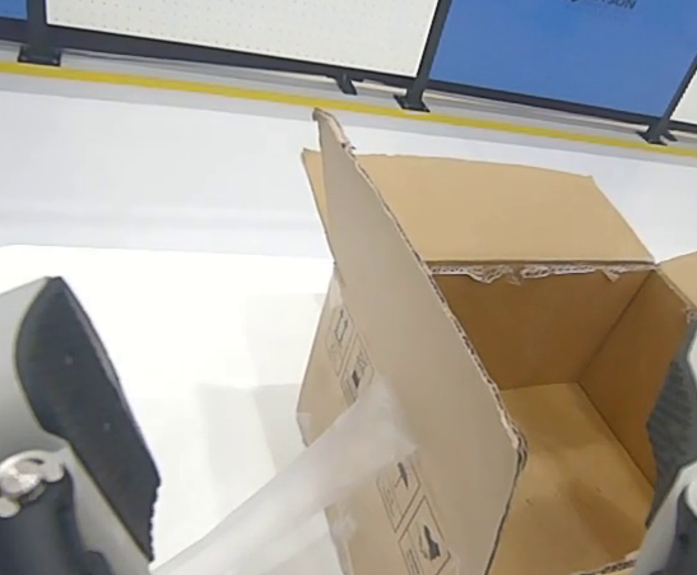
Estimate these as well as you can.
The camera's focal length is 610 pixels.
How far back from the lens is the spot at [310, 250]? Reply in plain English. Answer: The camera is separated from the spot at [310, 250] by 68.0 in.
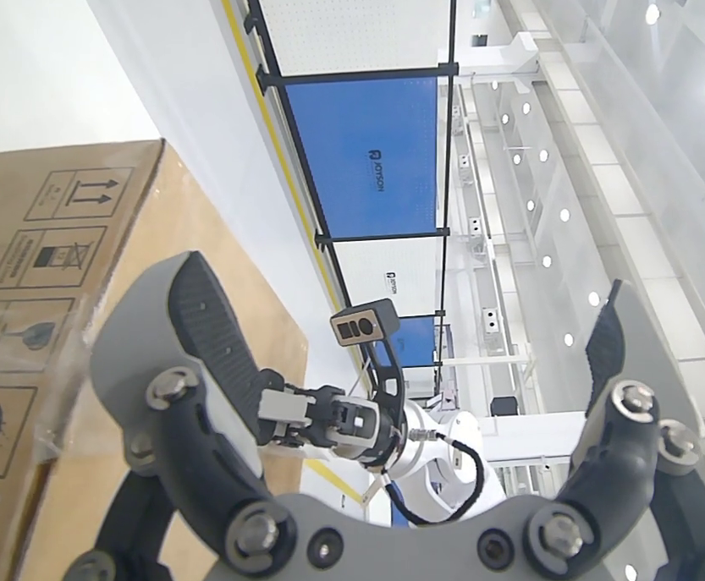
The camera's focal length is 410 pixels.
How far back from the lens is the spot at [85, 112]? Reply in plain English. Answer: The camera is separated from the spot at [85, 112] by 15.0 in.
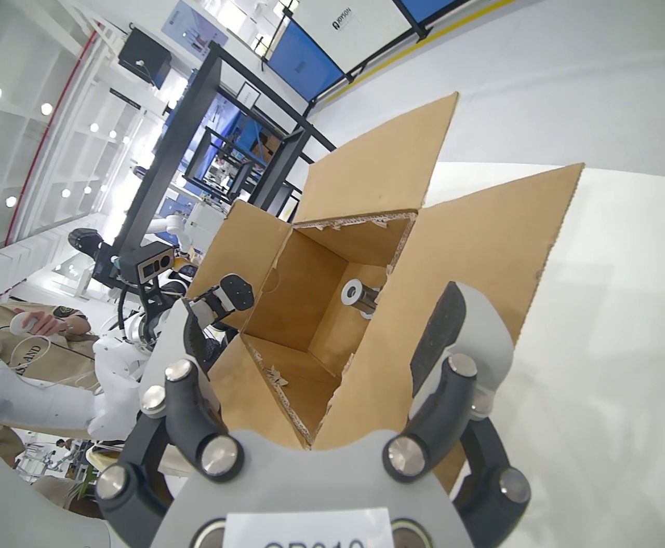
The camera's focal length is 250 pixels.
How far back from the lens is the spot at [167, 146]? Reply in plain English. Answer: The camera is separated from the spot at [167, 146] by 28.6 in.
